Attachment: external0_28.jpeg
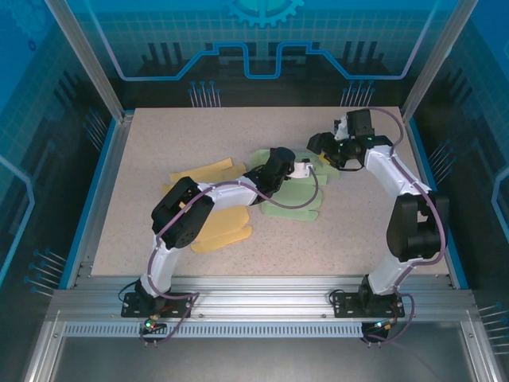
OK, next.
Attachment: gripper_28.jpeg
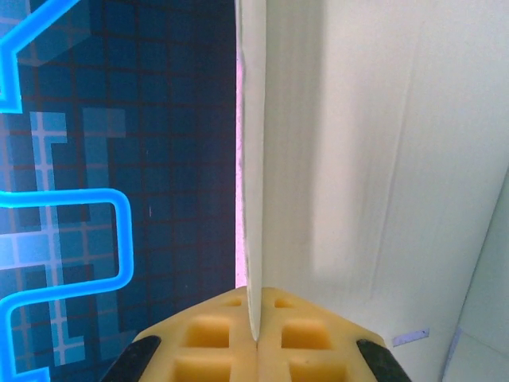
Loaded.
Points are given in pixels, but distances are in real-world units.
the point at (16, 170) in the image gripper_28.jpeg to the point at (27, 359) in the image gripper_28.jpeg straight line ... 23 cm.
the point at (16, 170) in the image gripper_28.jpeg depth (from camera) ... 34 cm.
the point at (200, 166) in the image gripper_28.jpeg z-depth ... 42 cm.
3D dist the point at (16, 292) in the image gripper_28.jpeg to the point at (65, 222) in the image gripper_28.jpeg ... 10 cm.
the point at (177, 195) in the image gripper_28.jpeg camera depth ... 41 cm.
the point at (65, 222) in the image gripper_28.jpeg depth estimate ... 36 cm.
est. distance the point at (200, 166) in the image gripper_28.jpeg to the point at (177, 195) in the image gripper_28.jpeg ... 5 cm.
